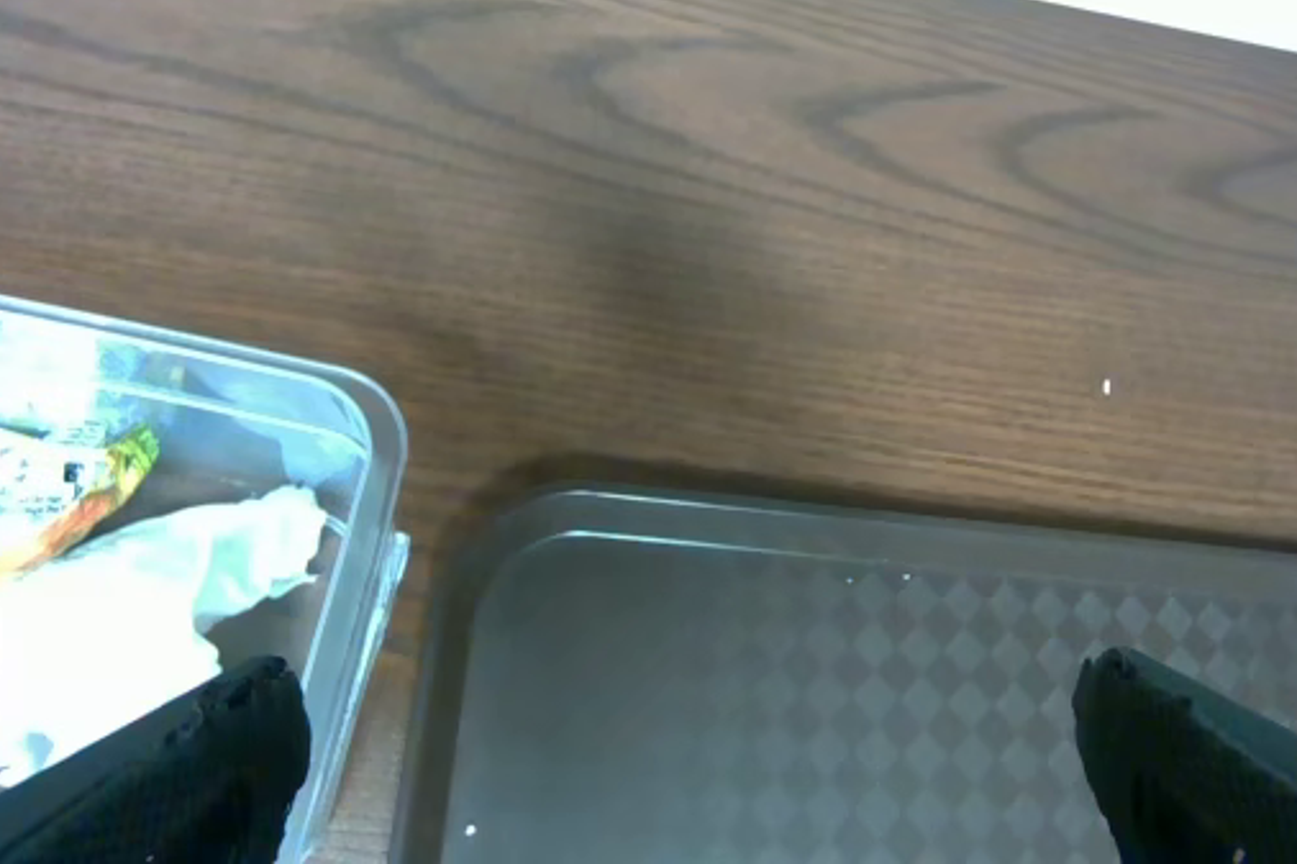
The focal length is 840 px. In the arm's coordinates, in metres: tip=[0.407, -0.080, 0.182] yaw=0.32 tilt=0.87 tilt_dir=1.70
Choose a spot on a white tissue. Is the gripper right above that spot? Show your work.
White tissue: at (101, 649)
Where the gripper would land: (554, 730)
Gap right in the picture ≈ -0.127 m
Gap up in the picture ≈ 0.018 m
Picture right, in the arm's axes = (cos(yaw), sin(yaw)) = (cos(0.32), sin(0.32)) = (0.949, 0.315)
Picture up, in the arm's axes = (-sin(yaw), cos(yaw)) = (-0.315, 0.949)
Move = gap right × picture right + gap up × picture up = -0.127 × (0.949, 0.315) + 0.018 × (-0.315, 0.949) = (-0.126, -0.023) m
Target = tip + move = (0.407, -0.080) + (-0.126, -0.023) = (0.281, -0.103) m
Length of the move = √((-0.126)² + (-0.023)²) = 0.128 m
Lined up (within 0.02 m)? 0.128 ≥ 0.02, so no
